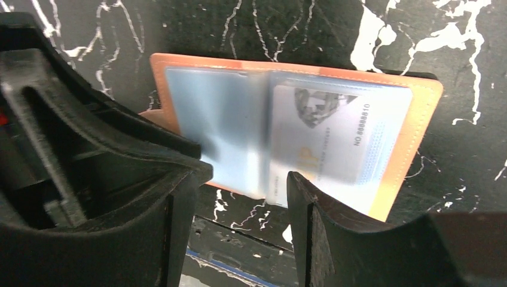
Q: how far are the fingertips from the card holder at [328, 122]? A rough figure will do.
Answer:
Around 6cm to the card holder at [328, 122].
